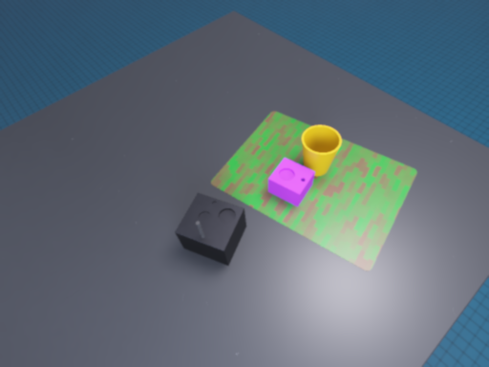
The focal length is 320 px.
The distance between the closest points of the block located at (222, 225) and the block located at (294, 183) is 9.1 cm.
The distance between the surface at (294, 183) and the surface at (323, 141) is 12.4 cm.
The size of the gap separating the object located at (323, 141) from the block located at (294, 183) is 1.5 cm.
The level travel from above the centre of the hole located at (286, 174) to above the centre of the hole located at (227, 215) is 15.3 cm.
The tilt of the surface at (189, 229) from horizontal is 0°.
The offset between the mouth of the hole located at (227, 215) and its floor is 0.6 cm.
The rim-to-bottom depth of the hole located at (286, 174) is 0.6 cm.
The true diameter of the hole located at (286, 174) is 3.1 cm.
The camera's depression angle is 55°.
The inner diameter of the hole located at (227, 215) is 3.1 cm.
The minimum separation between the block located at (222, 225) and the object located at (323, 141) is 17.1 cm.
